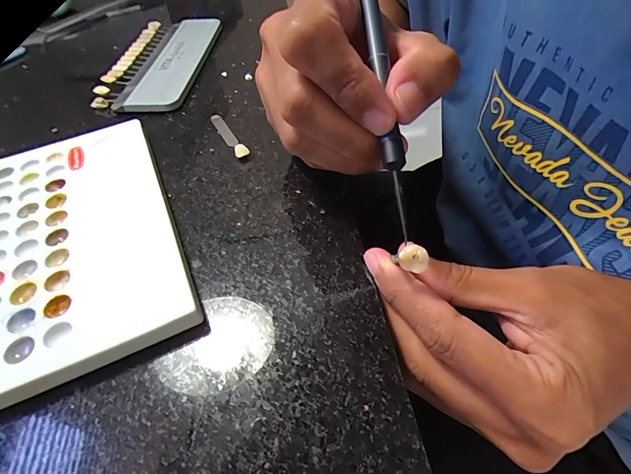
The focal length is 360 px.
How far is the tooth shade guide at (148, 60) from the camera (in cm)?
29.4
